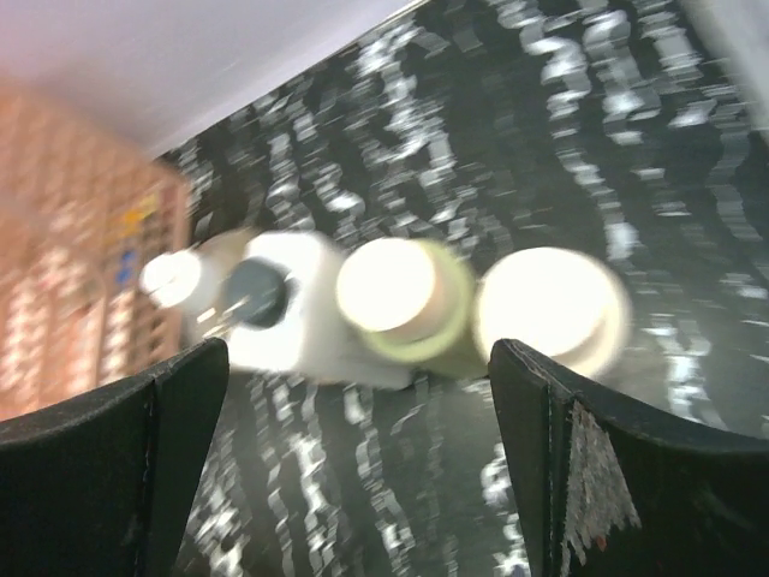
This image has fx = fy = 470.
the cream-capped bottle near (554, 299) side relative to gripper (left/right) = Right.
jaw tips to the cream-capped bottle near (554, 299) forward along the gripper's axis = 3.8cm.
